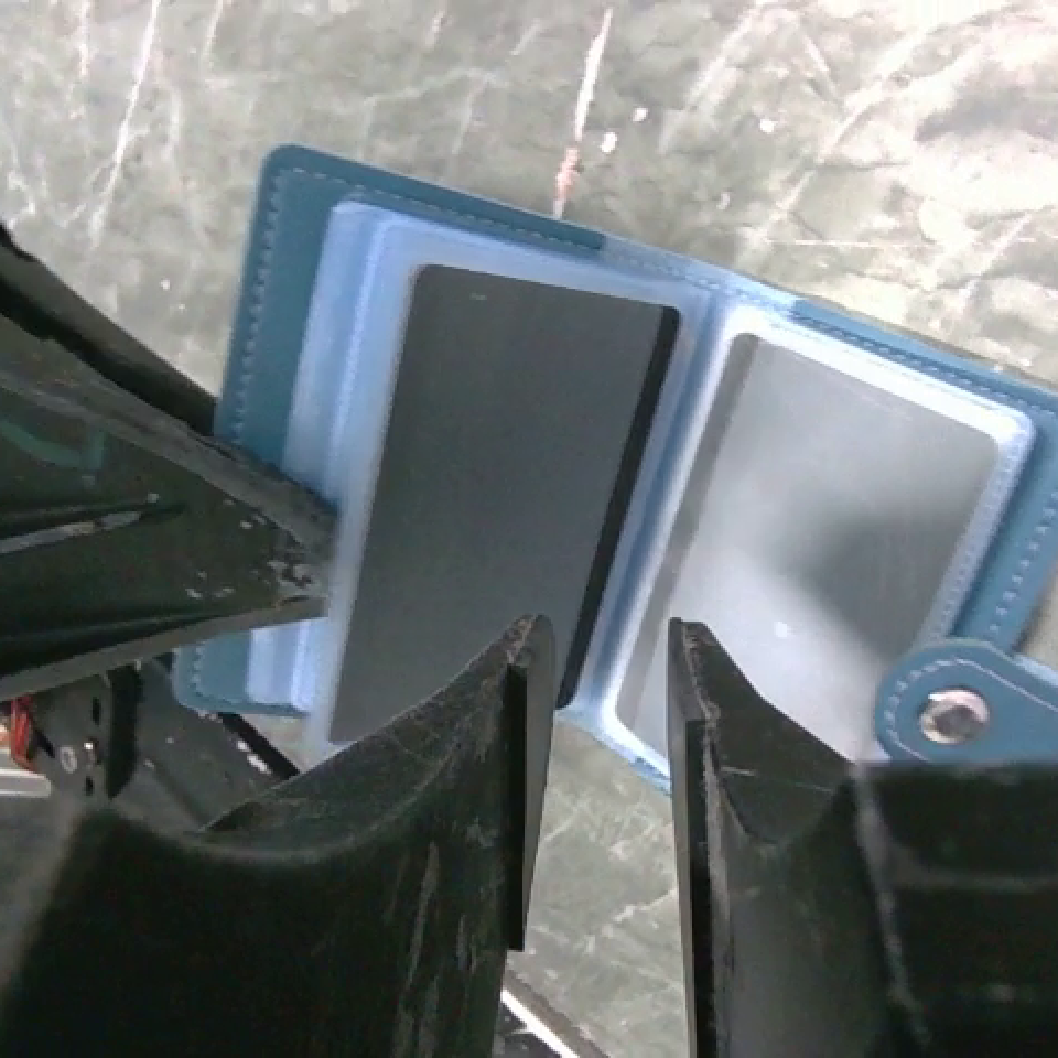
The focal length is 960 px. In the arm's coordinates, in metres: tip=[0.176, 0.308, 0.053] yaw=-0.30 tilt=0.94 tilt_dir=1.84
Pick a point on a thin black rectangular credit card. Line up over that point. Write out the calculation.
Thin black rectangular credit card: pixel (534, 362)
Going straight down, the gripper lands at: (750, 599)
Error right in the image ≈ -0.024 m
Error up in the image ≈ 0.044 m
Image right, in the arm's axes = (cos(yaw), sin(yaw)) = (cos(-0.30), sin(-0.30)) = (0.955, -0.296)
Image up, in the arm's axes = (-sin(yaw), cos(yaw)) = (0.296, 0.955)
Move = error right × image right + error up × image up = -0.024 × (0.955, -0.296) + 0.044 × (0.296, 0.955) = (-0.010, 0.049) m
Goal = tip + move = (0.176, 0.308) + (-0.010, 0.049) = (0.166, 0.357) m
Distance to move = √((-0.010)² + 0.049²) = 0.050 m
Lined up before moving (within 0.02 m)? 0.050 ≥ 0.02, so no
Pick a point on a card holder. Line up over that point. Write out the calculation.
Card holder: pixel (611, 441)
Going straight down, the gripper lands at: (750, 599)
Error right in the image ≈ -0.023 m
Error up in the image ≈ 0.030 m
Image right, in the arm's axes = (cos(yaw), sin(yaw)) = (cos(-0.30), sin(-0.30)) = (0.955, -0.296)
Image up, in the arm's axes = (-sin(yaw), cos(yaw)) = (0.296, 0.955)
Move = error right × image right + error up × image up = -0.023 × (0.955, -0.296) + 0.030 × (0.296, 0.955) = (-0.013, 0.035) m
Goal = tip + move = (0.176, 0.308) + (-0.013, 0.035) = (0.163, 0.343) m
Distance to move = √((-0.013)² + 0.035²) = 0.037 m
Lined up before moving (within 0.02 m)? 0.037 ≥ 0.02, so no
